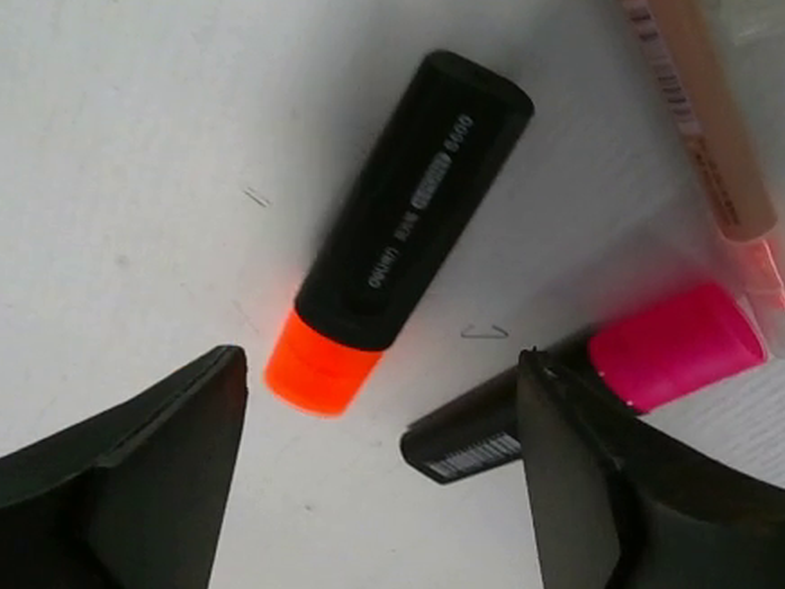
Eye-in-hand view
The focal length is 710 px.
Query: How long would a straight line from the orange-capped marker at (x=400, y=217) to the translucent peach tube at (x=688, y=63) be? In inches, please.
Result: About 2.4 in.
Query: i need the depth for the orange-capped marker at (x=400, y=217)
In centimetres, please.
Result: Its depth is about 14.9 cm.
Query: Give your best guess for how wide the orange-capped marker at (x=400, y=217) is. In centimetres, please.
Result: I'd estimate 2.5 cm.
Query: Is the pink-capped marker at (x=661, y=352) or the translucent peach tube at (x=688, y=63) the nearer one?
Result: That's the translucent peach tube.
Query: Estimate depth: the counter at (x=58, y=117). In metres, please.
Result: I'd estimate 0.161 m.
